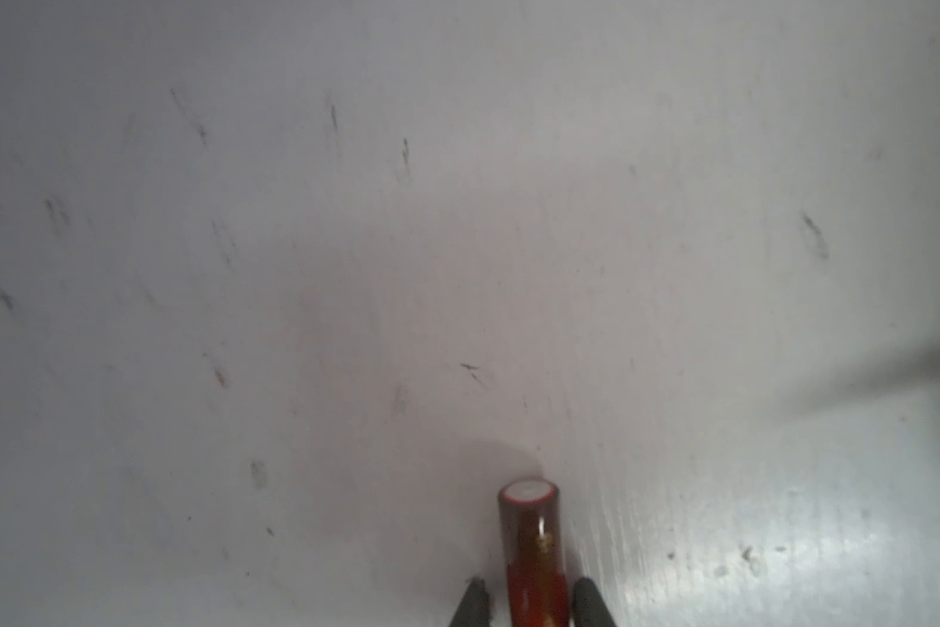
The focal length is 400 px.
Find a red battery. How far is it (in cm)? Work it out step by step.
Location: (529, 498)
Edge pixels: (507, 590), (567, 584)
Size in the image = sqrt((567 - 507)**2 + (590 - 584)**2) = 60 px
True size ~ 1.2 cm
Depth = focal length * true size / size in the image = 400 * 1.2 / 60 = 8.0 cm
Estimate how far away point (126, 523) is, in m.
0.105
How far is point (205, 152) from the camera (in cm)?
8.9
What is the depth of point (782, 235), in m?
0.082
